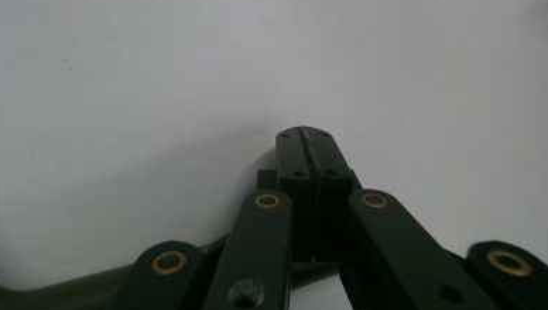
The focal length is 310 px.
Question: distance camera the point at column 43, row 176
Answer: Estimated at 0.080 metres.

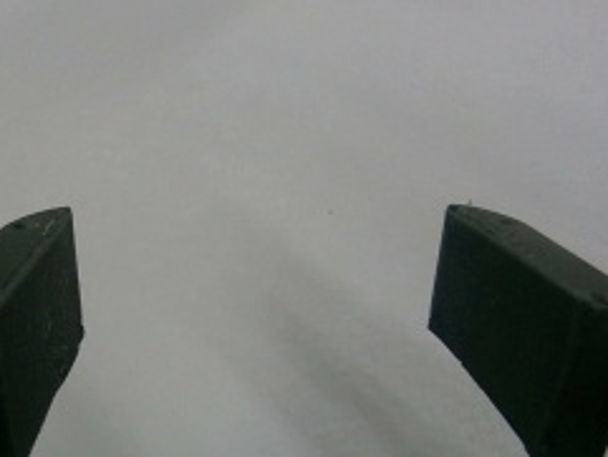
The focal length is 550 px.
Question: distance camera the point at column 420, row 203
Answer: Estimated at 0.178 metres.

